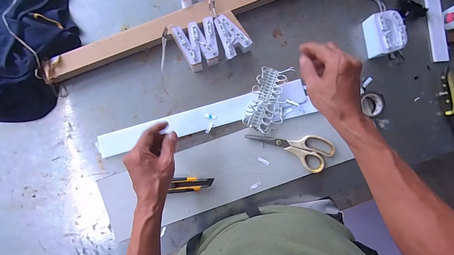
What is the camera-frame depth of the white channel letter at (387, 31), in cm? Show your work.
Edges: (380, 12), (389, 53)
Physical span parallel to the image plane ≈ 9.0 cm
Span in the image = √((389 − 380)² + (53 − 12)²) = 42 px
Focal length ≈ 230 px
Distance = focal length × physical span ÷ span in the image = 230 × 9.0 ÷ 42 = 49.3 cm
